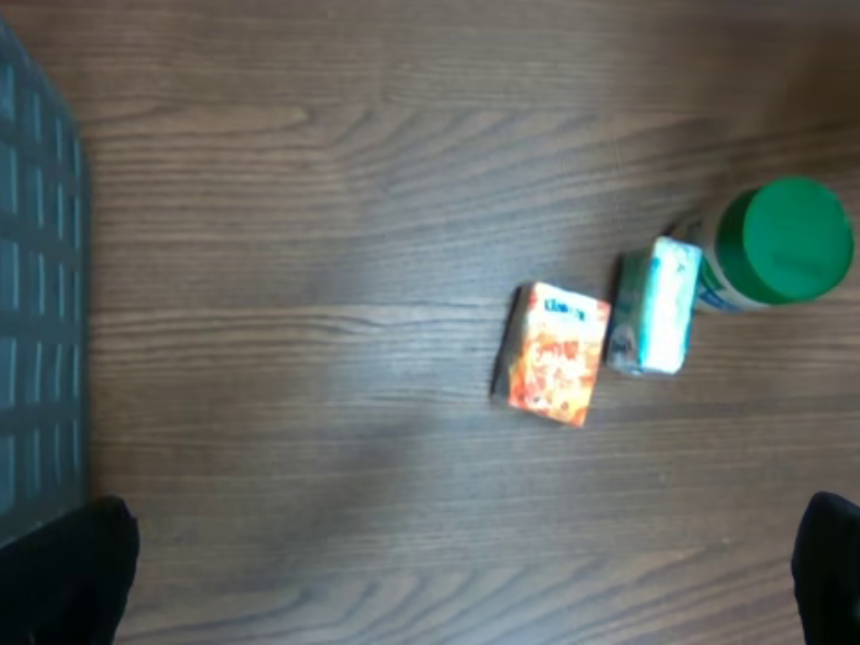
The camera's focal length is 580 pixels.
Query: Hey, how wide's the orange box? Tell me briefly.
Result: Around 55 mm across.
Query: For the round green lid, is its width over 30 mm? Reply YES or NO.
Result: YES
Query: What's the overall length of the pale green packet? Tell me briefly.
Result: Probably 76 mm.
